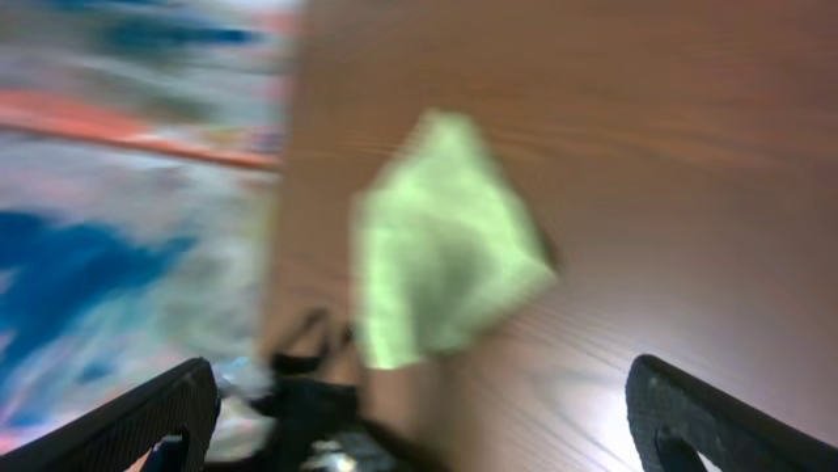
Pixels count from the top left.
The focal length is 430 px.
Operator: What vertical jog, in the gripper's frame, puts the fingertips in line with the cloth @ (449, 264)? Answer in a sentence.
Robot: The TCP, moving up or down in gripper coordinates to center on the cloth @ (449, 264), needs to go 6.5 inches down.
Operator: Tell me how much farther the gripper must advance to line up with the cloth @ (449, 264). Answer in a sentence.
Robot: Measured along the approach axis, the fingertips are short of the cloth @ (449, 264) by 14.3 inches.
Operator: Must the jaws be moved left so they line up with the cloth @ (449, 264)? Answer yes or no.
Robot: No
